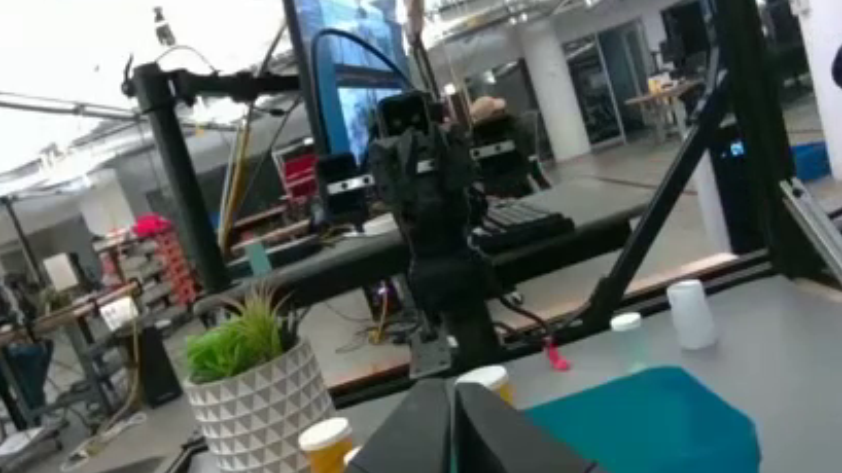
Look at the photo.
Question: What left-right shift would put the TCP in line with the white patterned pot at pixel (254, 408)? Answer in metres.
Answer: left by 0.116 m

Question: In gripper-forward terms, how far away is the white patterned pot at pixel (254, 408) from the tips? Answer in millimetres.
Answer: 351 mm

